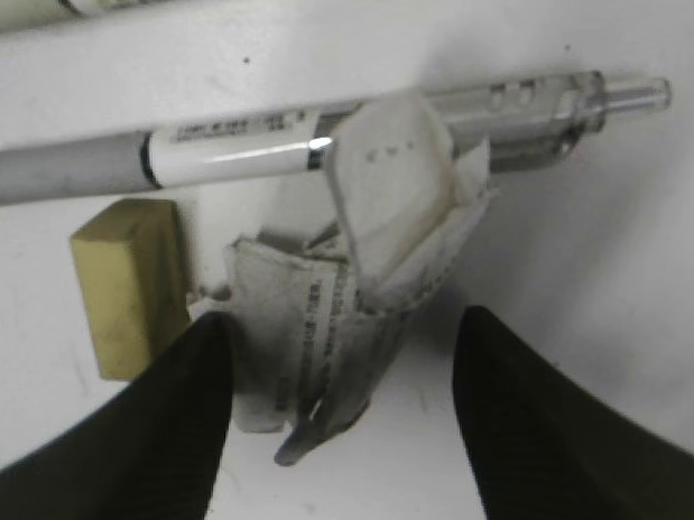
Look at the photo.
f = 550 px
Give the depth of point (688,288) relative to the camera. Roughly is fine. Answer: 0.12 m
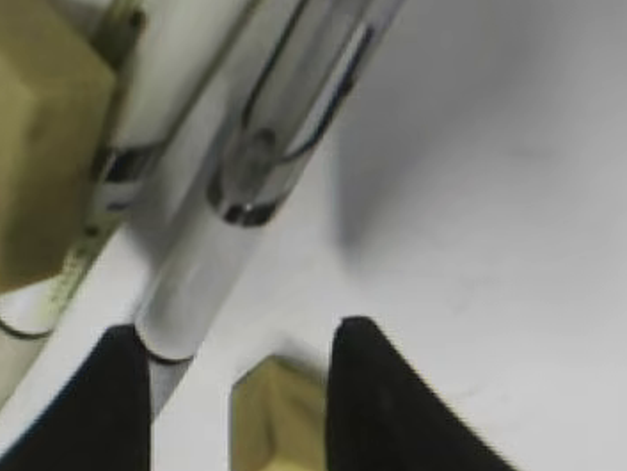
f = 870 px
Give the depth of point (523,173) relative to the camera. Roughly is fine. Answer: 0.13 m
